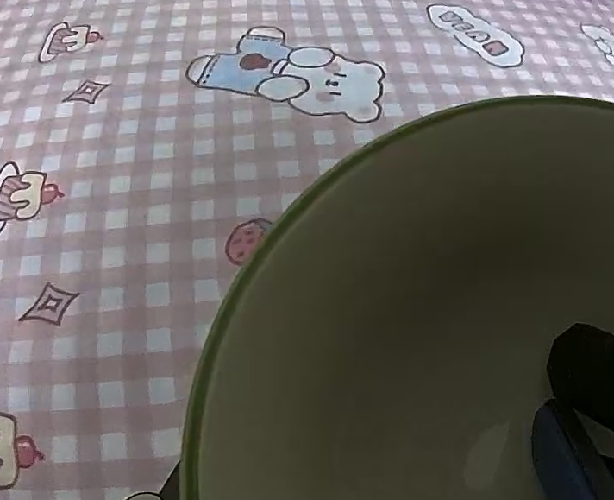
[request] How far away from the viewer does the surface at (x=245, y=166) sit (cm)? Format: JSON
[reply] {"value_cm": 29.8}
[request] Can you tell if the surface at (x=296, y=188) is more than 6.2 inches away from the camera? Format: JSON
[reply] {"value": true}
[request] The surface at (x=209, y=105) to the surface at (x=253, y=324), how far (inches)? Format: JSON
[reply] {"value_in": 10.9}
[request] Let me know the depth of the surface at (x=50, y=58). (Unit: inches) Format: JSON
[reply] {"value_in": 13.9}
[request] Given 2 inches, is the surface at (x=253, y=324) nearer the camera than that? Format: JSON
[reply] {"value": false}
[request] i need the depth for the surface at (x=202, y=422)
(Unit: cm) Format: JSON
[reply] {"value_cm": 6.7}
